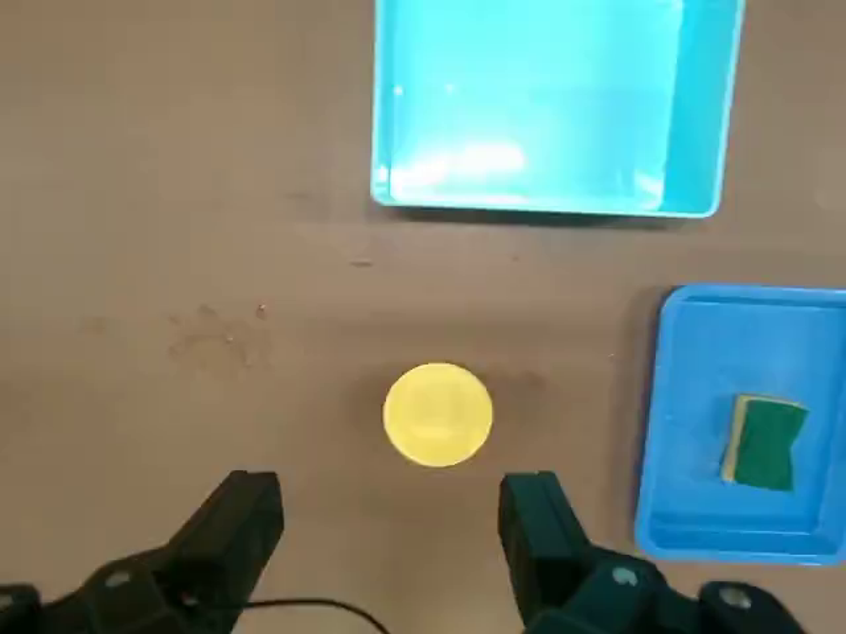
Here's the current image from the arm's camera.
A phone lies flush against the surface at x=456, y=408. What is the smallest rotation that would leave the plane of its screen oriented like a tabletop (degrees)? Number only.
9
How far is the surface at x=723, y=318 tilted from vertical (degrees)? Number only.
90
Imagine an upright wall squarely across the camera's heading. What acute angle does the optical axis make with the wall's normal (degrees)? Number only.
81
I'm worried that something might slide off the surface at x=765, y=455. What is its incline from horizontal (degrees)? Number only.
11
